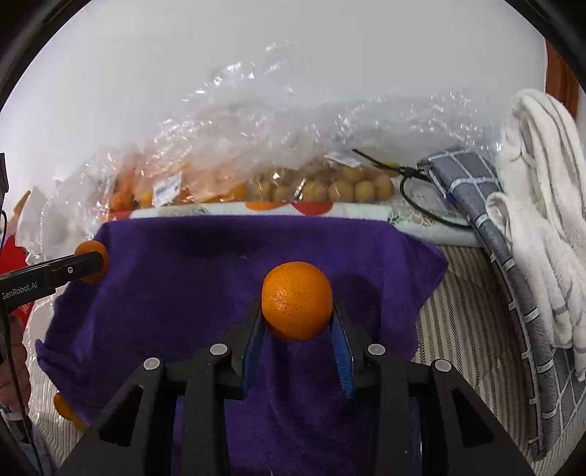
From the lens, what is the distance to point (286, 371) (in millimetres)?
128

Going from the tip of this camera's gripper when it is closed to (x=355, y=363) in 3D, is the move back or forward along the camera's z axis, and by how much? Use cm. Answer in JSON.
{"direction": "back", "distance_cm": 6.0}

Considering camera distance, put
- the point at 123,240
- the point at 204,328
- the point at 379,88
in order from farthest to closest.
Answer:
the point at 123,240
the point at 379,88
the point at 204,328

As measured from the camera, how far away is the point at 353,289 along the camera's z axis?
0.517 feet

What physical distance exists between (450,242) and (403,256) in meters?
0.080

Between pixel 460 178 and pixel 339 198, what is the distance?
12.4cm

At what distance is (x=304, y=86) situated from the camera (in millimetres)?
183

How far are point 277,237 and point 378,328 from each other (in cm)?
10.4

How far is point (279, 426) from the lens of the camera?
0.342 feet

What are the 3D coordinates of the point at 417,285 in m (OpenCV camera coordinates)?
(0.089, 0.027, 0.149)

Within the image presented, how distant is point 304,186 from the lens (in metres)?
0.227

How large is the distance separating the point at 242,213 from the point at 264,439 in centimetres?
17.6

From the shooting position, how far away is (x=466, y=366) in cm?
11.4

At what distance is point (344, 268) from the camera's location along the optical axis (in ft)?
0.545

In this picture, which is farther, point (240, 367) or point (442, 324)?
point (442, 324)

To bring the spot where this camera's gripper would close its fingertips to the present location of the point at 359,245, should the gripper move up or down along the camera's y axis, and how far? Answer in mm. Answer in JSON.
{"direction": "up", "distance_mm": 39}

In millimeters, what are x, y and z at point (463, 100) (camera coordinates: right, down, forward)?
(173, -155, 148)

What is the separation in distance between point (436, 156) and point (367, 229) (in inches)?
4.90

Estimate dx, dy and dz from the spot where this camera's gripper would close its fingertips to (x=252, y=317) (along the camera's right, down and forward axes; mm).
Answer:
(-21, -6, -33)

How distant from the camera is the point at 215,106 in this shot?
0.753ft

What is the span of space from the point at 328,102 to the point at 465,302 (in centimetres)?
22.0

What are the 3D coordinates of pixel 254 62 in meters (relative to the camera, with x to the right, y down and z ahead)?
(-0.045, -0.196, 0.175)

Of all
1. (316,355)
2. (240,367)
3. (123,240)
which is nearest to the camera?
(240,367)

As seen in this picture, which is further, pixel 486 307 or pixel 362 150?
pixel 362 150

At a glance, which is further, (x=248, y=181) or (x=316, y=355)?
(x=248, y=181)

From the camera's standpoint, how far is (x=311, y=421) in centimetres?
10.4

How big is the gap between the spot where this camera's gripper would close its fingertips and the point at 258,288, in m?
0.053
